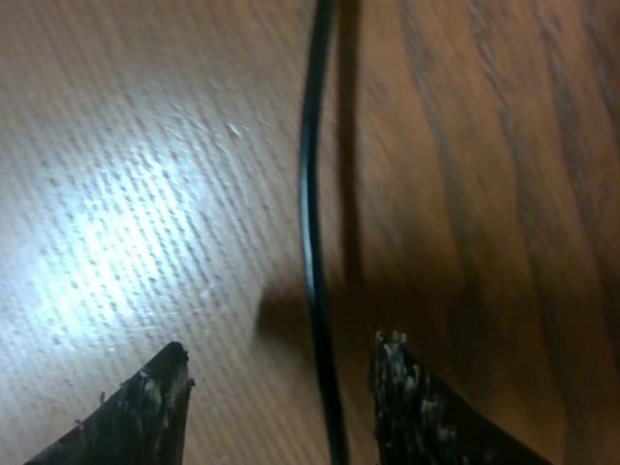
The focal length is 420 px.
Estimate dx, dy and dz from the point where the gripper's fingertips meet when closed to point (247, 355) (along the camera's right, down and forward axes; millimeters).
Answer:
(-8, 1, 23)

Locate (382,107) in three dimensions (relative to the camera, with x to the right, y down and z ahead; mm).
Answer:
(17, -30, 102)

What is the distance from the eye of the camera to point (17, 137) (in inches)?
4.44

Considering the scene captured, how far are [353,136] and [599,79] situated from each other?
0.054 metres

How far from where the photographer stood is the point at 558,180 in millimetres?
101

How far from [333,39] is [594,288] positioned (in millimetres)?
85

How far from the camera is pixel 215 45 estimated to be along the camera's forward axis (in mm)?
103

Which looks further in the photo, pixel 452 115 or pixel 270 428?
pixel 270 428

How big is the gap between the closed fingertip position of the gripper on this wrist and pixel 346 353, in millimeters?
28

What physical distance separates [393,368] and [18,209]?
114 mm

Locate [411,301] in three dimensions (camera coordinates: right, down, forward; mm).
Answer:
(26, 18, 110)

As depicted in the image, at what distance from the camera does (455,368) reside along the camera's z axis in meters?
0.112

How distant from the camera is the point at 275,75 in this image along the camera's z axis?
4.05 inches

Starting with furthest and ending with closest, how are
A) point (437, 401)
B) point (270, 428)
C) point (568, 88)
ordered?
point (270, 428) > point (568, 88) > point (437, 401)

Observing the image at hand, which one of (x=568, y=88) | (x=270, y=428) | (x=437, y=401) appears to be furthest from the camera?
(x=270, y=428)

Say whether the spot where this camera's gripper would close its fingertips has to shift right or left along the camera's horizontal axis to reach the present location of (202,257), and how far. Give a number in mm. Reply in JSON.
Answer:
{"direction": "left", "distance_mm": 20}

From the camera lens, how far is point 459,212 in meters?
0.105

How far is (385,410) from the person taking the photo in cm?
8.6

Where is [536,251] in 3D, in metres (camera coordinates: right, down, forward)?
(0.053, 0.004, 0.105)

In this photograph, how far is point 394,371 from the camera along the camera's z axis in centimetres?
8.1

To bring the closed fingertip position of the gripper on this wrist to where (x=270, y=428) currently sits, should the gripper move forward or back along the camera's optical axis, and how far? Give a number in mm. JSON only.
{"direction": "forward", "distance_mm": 27}

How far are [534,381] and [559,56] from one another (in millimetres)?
77

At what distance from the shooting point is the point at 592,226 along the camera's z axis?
4.04 inches

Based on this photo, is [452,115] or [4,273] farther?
[4,273]

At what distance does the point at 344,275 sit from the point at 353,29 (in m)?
0.060

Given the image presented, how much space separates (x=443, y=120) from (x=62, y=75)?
0.101 m
